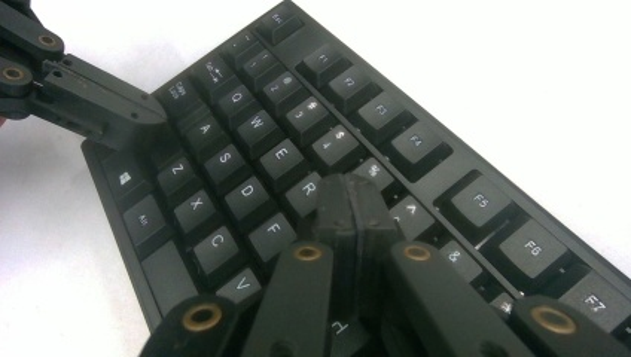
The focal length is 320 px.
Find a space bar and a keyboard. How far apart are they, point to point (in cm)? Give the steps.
Space bar: pixel (167, 275), depth ≈ 11.5 cm
Keyboard: pixel (287, 115), depth ≈ 13.0 cm
Difference across the image ≈ 7.3 cm
Depth difference = 13.0 - 11.5 = 1.5 cm
Distance = √(difference across the image² + depth difference²) = √(7.3² + 1.5²) = 7.5 cm
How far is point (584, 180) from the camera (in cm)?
12.0
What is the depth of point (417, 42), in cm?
16.3
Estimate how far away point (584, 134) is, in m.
0.13
